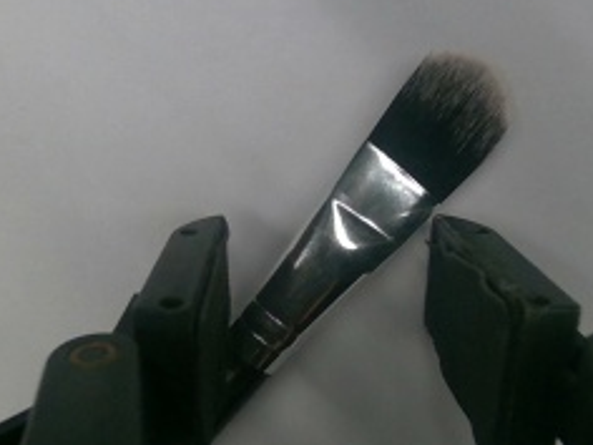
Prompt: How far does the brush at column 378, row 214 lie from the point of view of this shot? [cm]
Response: ~10.5cm

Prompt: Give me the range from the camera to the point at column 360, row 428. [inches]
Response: ~4.5in

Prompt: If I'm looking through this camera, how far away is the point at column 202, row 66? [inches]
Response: ~4.4in

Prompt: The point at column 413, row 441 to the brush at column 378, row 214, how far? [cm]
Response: ~4.8cm

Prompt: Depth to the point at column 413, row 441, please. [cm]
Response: ~11.4cm

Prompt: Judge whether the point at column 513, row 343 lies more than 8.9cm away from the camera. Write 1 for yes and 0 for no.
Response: 0

